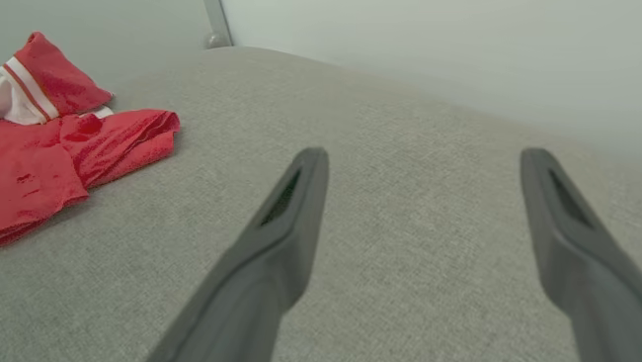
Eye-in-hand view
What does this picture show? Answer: A robot gripper's two grey fingers are open over a grey textured surface, with a crumpled red and white cloth off to the left.
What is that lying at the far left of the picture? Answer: A crumpled piece of red and white fabric
For this image, determine the depth of the garment at (24,158). (Unit: cm) Reply in plain English. Answer: 38.9 centimeters, roughly.
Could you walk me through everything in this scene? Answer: A broad grey textured surface fills most of the view, with a pale wall behind it. Some crumpled cloth in red with white stripes lies on the left. Two grey gripper fingers reach in from the bottom, with nothing held between them.
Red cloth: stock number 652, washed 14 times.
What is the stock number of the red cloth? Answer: The red cloth's stock number is 652.
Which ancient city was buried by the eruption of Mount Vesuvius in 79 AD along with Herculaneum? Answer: Pompeii was buried along with Herculaneum in that eruption.
